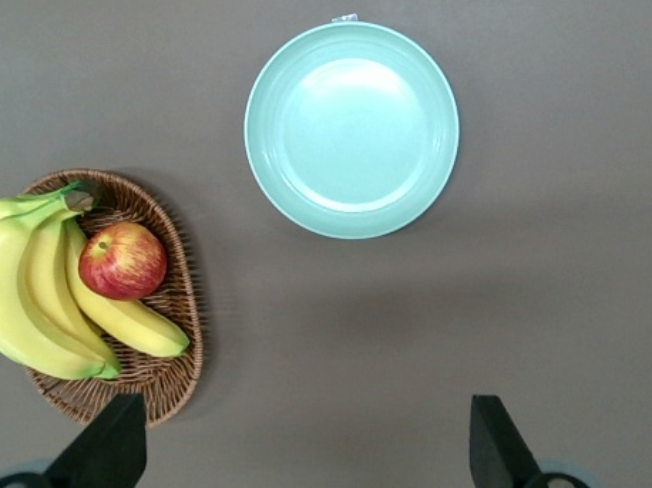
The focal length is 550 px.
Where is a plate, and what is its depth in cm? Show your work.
Location: (350, 113)
Edge pixels: (352, 22), (352, 238)
Size in the image = 238 - 22 = 216 px
Physical size ≈ 19.8 cm
Depth = focal length * physical size / size in the image = 550 * 19.8 / 216 = 50.4 cm
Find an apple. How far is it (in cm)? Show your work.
Location: (123, 259)
Edge pixels: (87, 243), (161, 280)
Size in the image = sqrt((161 - 87)^2 + (280 - 243)^2) = 83 px
Physical size ≈ 7.5 cm
Depth = focal length * physical size / size in the image = 550 * 7.5 / 83 = 49.7 cm
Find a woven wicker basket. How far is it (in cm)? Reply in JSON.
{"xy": [167, 380], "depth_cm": 57.5}
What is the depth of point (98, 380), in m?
0.586
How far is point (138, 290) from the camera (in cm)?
52.0
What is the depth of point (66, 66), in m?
0.554
